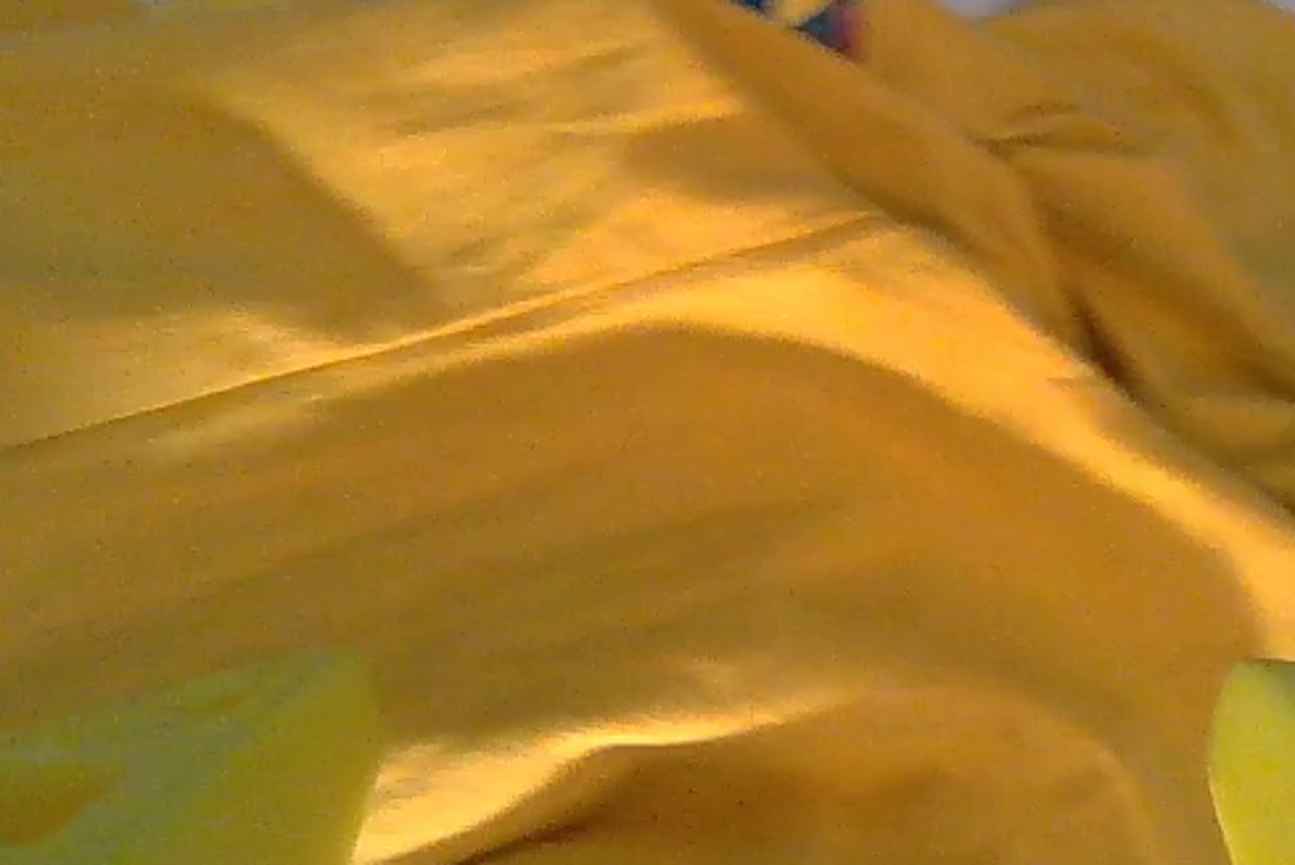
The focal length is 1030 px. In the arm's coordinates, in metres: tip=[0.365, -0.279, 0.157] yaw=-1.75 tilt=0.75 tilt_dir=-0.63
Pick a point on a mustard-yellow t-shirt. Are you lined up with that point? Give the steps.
Mustard-yellow t-shirt: at (725, 413)
Where the gripper would land, going straight down: (599, 626)
Offset right in the picture ≈ 0.022 m
Offset up in the picture ≈ 0.036 m
Picture right, in the arm's axes = (cos(yaw), sin(yaw)) = (cos(-1.75), sin(-1.75)) = (-0.178, -0.984)
Picture up, in the arm's axes = (-sin(yaw), cos(yaw)) = (0.984, -0.178)
Move = offset right × picture right + offset up × picture up = 0.022 × (-0.178, -0.984) + 0.036 × (0.984, -0.178) = (0.032, -0.028) m
New position = tip + move = (0.365, -0.279) + (0.032, -0.028) = (0.397, -0.307) m
Distance to move = √(0.032² + (-0.028)²) = 0.043 m
Lined up (within 0.02 m)? 0.043 ≥ 0.02, so no
